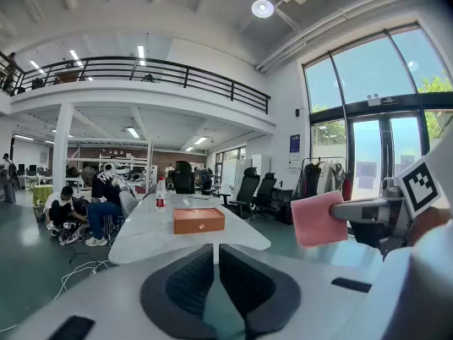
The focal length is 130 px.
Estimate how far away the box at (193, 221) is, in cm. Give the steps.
Physical size ≈ 23.6 cm
Edges: (173, 221), (224, 221)
Size in pixels = 224 − 173 = 51 px
Depth = focal length × physical size / size in pixels = 130 × 23.6 / 51 = 60.2 cm
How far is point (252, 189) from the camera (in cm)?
188.7
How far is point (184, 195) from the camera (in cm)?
137.4
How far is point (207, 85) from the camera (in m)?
2.794
